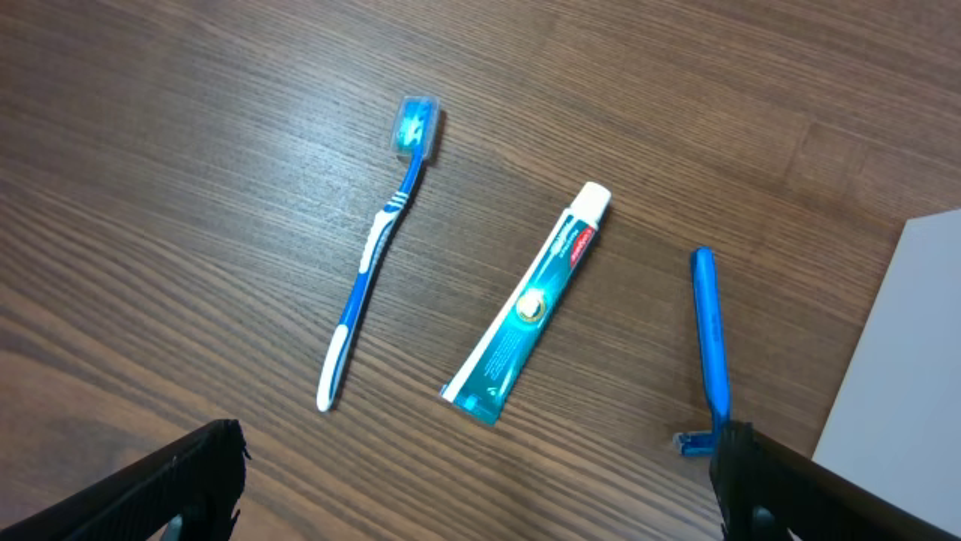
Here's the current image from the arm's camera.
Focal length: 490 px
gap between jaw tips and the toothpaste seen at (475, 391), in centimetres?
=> Approximately 17.7 cm
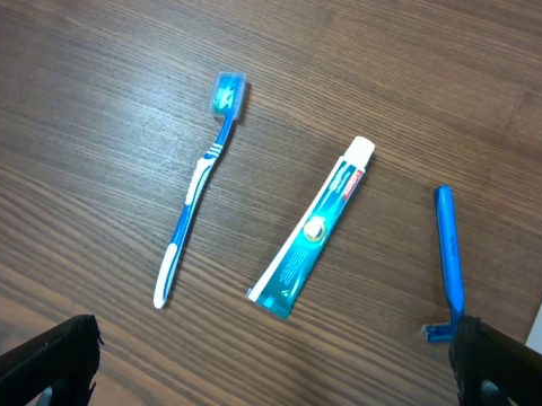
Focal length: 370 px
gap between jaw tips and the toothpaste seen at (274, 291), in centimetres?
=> Approximately 17.6 cm
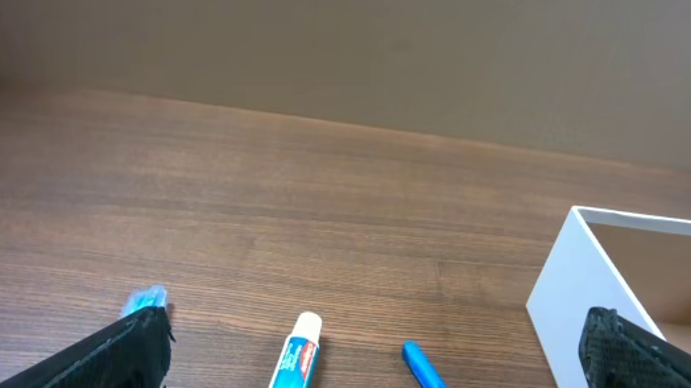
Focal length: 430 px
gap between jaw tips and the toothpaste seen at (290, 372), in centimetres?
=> Approximately 17.9 cm
